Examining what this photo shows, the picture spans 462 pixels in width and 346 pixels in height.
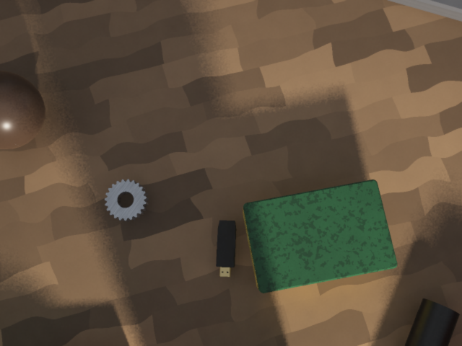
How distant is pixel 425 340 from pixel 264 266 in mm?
119

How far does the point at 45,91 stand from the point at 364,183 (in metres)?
0.26

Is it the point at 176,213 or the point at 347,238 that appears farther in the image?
the point at 176,213

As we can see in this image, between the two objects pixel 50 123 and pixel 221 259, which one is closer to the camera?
pixel 221 259

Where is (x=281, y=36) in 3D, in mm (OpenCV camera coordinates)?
(41, -112, 371)

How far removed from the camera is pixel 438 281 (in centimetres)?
33.5

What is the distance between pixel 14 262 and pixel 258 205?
0.618 ft

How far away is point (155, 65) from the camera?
0.37m

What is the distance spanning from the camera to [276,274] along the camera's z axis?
304mm

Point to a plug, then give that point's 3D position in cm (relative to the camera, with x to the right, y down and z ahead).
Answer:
(226,247), at (-0.3, 5.5, 33.2)

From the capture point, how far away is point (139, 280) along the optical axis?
337mm

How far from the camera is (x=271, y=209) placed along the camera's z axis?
1.022ft

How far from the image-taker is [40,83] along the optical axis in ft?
1.20

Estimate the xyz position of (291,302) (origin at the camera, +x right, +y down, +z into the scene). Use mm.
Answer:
(44, 95, 333)

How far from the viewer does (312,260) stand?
1.001 feet

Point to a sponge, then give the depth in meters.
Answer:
(318, 236), 0.308 meters

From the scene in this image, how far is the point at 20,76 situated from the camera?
32.6 cm

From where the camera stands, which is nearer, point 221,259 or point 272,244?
point 272,244

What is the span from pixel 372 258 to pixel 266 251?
71 millimetres
